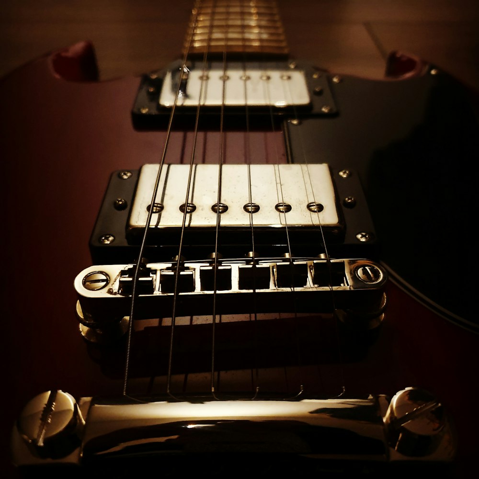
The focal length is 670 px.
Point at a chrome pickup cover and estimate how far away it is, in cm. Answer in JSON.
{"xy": [236, 195], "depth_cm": 23.0}
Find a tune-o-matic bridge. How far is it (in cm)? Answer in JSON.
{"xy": [233, 289], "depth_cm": 19.7}
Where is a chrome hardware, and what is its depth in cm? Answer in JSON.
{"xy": [222, 431], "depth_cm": 16.8}
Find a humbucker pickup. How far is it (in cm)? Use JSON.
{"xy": [237, 213], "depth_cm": 22.3}
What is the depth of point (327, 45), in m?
0.471
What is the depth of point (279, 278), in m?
0.197
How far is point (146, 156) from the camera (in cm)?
27.4
